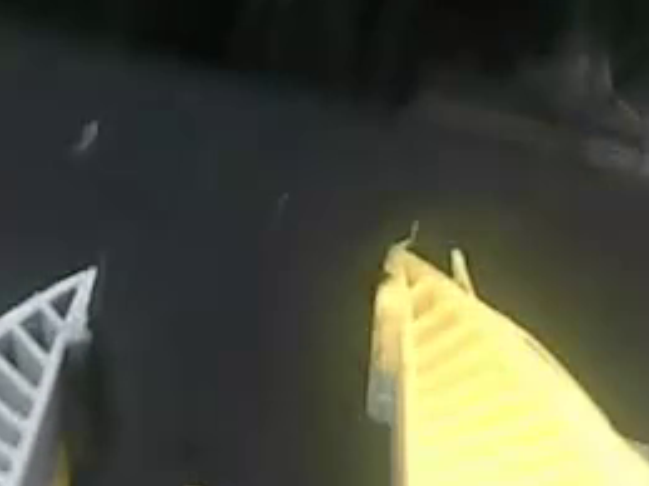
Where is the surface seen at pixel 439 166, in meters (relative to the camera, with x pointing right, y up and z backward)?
(0.042, 0.028, -0.420)

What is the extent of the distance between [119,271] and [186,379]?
4.3cm

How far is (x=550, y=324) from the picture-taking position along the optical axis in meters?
0.381

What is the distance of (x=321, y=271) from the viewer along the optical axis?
1.220 ft

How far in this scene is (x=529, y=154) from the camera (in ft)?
1.430

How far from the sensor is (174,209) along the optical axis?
14.80 inches

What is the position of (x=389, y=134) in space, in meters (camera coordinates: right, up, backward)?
(0.024, 0.040, -0.426)

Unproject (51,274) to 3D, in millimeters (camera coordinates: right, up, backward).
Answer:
(-83, -10, -346)

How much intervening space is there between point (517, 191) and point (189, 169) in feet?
0.394

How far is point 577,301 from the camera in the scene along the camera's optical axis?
39.1cm

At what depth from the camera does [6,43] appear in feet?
1.354

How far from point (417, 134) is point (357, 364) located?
4.41 inches

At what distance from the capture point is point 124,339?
0.337 m

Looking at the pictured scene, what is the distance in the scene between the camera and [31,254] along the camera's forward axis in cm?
34.9

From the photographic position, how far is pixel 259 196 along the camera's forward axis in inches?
15.30
